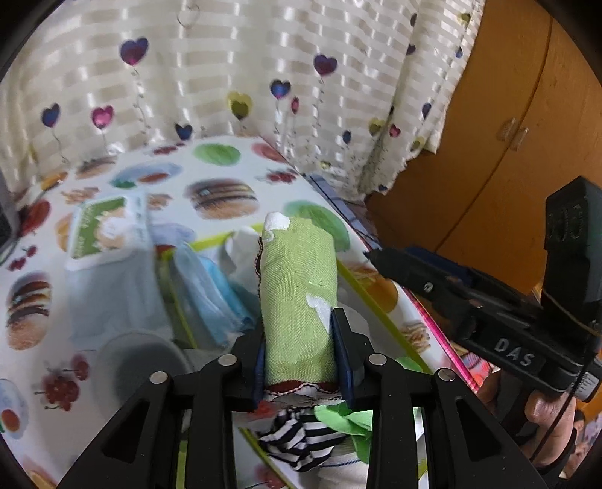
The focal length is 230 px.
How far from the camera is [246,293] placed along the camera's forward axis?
0.529ft

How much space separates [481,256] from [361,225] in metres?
0.49

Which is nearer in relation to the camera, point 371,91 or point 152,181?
point 152,181

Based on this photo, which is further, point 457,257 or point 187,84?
point 457,257

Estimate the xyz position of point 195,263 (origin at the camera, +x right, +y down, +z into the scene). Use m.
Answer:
(-0.080, 0.006, 0.163)

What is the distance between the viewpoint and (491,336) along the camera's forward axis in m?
0.06

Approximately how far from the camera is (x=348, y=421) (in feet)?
0.36

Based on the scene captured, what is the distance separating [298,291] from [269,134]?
1.621ft

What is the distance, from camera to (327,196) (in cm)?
65.8

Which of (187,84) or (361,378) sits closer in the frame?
(361,378)

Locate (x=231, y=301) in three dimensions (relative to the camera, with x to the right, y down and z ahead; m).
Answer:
(-0.048, 0.032, 0.156)

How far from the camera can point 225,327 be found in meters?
0.15

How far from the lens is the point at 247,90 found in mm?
407

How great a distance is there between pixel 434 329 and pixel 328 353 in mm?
227

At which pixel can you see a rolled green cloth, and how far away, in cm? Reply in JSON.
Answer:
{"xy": [297, 301], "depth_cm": 10.1}

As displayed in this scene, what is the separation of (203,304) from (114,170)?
334mm

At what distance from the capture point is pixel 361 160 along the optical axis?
0.79 metres

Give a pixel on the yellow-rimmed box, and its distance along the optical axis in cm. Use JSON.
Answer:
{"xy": [357, 288], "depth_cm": 21.7}

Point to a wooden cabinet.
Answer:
(507, 131)

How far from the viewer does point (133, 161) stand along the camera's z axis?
30.9 cm
